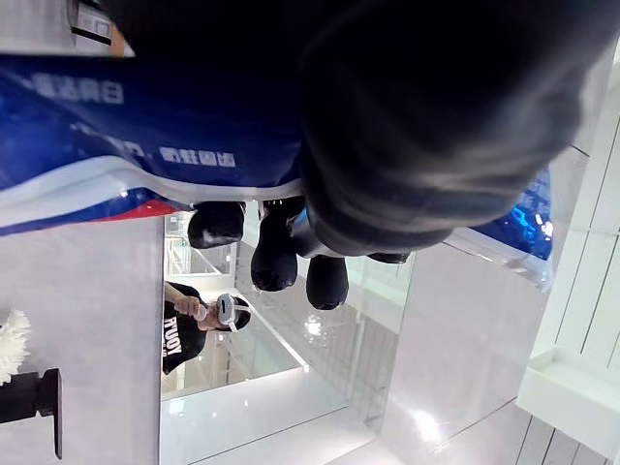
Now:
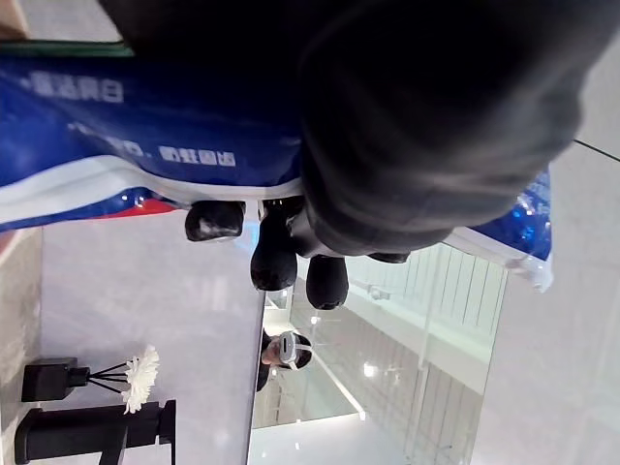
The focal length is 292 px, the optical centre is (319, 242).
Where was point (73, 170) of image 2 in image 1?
on the gripper
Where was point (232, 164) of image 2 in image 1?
on the gripper
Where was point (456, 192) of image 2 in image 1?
on the gripper
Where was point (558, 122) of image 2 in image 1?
on the gripper
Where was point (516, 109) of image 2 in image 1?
on the gripper
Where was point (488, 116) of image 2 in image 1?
on the gripper
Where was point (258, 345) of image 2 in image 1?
[163, 305]
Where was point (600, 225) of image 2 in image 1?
hidden
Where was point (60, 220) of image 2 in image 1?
on the gripper
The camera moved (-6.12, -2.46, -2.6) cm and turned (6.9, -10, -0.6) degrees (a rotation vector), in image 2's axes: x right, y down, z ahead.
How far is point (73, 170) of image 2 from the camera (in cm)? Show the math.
Match in image 1: it moves with the camera, so can't triangulate
Estimated depth ~ 7.1 cm
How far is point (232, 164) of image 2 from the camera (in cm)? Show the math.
Match in image 1: it moves with the camera, so can't triangulate
Estimated depth ~ 7.5 cm
